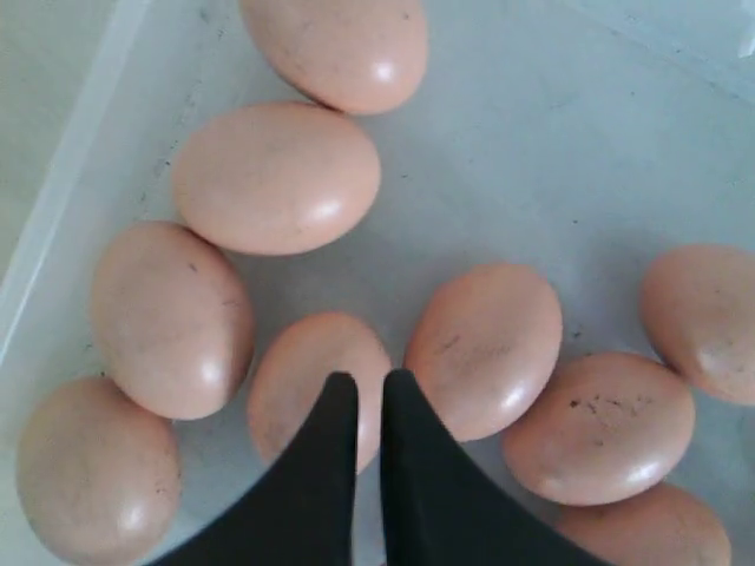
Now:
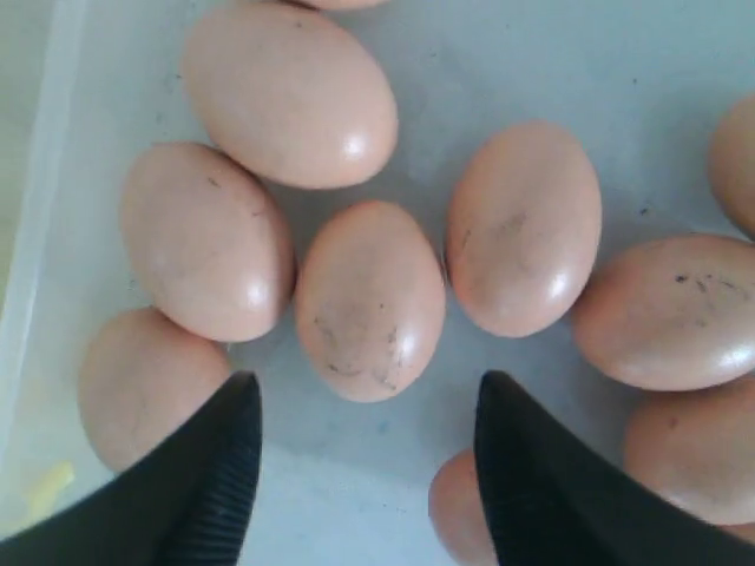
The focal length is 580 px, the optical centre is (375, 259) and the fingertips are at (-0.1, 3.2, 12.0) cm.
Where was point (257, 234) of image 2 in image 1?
[223, 321]
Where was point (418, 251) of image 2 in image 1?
[375, 361]
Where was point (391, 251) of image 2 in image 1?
[349, 357]
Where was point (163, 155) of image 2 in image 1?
[146, 234]
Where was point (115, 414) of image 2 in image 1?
[54, 484]
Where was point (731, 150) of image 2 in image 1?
[658, 293]
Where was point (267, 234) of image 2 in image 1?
[232, 323]
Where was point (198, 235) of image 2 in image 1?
[167, 315]
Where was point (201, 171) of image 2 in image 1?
[182, 256]
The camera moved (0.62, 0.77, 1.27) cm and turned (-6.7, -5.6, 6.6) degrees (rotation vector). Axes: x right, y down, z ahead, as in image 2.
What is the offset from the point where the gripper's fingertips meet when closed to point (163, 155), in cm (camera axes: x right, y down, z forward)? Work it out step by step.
In image 1: (146, 234)
Lens distortion: small
Without the rotation = (146, 234) rotated by (6.7, 5.6, -6.6) degrees = (202, 190)
Shift in x = 202 - 163 = 39 px
Pixels from centre = 202 - 375 = -173 px
Depth = (focal length · move right - pixels from centre · move ahead) / shift = (580 · 0.62 - (-173) · 1.27) / 39 = (359.6 - (-219.71)) / 39 = 579.31 / 39 = 14.9 cm
Right of the camera = (x - centre x) · depth / focal length = (163 - 375) · 14.9 / 580 = -5.4 cm
Down from the camera = (y - centre y) · depth / focal length = (155 - 259) · 14.9 / 580 = -2.7 cm
Offset = (right, down, depth) - fingertips = (-5.4, -2.7, 14.9) - (-0.1, 3.2, 12.0) = (-5.3, -5.9, 2.9) cm
Between the fingers? no
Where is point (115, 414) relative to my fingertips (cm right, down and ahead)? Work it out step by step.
In image 1: (54, 484)
Lens distortion: small
Without the rotation = (54, 484) rotated by (6.7, 5.6, -6.6) degrees = (157, 430)
Shift in x = 157 - 115 = 42 px
Pixels from centre = 157 - 375 = -218 px
Depth = (focal length · move right - pixels from centre · move ahead) / shift = (580 · 0.62 - (-218) · 1.27) / 42 = (359.6 - (-276.86)) / 42 = 636.46 / 42 = 15.2 cm
Right of the camera = (x - centre x) · depth / focal length = (115 - 375) · 15.2 / 580 = -6.8 cm
Down from the camera = (y - centre y) · depth / focal length = (414 - 259) · 15.2 / 580 = 4.1 cm
Offset = (right, down, depth) - fingertips = (-6.8, 4.1, 15.2) - (-0.1, 3.2, 12.0) = (-6.7, 0.9, 3.2) cm
Between the fingers? no
